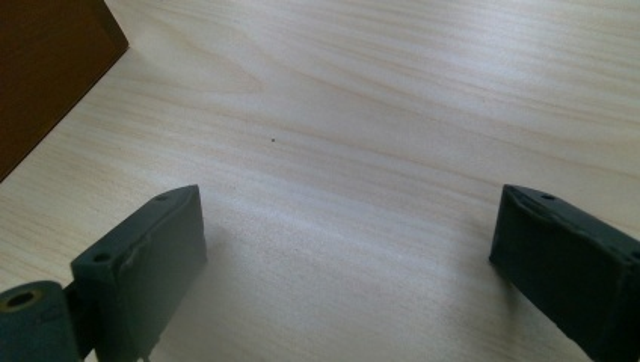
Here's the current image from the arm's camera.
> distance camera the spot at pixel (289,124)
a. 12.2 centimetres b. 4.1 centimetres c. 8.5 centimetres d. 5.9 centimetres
a. 12.2 centimetres
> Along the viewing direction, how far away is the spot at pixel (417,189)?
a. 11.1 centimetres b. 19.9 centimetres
a. 11.1 centimetres
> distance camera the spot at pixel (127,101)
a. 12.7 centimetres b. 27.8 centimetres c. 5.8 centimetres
a. 12.7 centimetres
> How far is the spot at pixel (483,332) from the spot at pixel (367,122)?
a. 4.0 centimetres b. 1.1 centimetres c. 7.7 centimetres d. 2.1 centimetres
c. 7.7 centimetres
